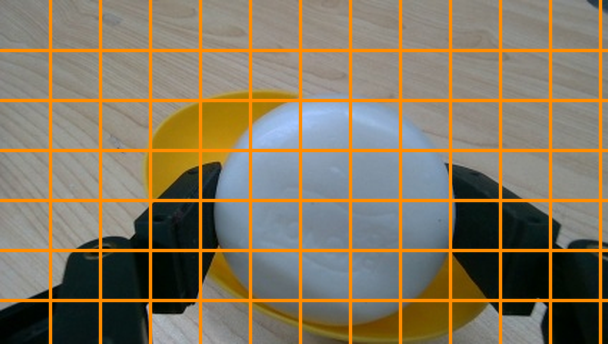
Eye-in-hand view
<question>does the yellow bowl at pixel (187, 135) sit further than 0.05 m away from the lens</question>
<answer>yes</answer>
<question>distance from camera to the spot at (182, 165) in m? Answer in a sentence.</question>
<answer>The spot at (182, 165) lies at roughly 0.129 m from the camera.</answer>
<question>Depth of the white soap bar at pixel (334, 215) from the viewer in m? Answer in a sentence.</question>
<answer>Along the camera's viewing axis, the white soap bar at pixel (334, 215) is 0.077 m out.</answer>
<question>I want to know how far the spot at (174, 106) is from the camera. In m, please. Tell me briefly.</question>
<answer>The spot at (174, 106) sits 0.200 m from the camera.</answer>
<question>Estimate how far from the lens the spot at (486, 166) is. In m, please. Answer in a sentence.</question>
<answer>The camera is separated from the spot at (486, 166) by 0.161 m.</answer>
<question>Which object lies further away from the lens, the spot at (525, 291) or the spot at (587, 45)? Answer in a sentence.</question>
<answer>Comparing the spot at (587, 45) and the spot at (525, 291), the more distant object is the spot at (587, 45).</answer>
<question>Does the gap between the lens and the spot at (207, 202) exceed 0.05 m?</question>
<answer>yes</answer>
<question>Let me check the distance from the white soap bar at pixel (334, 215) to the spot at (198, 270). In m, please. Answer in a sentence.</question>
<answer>The segment joining the white soap bar at pixel (334, 215) and the spot at (198, 270) has a length of 0.035 m.</answer>
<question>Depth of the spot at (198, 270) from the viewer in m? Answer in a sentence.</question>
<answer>In camera coordinates, the spot at (198, 270) has a depth of 0.075 m.</answer>
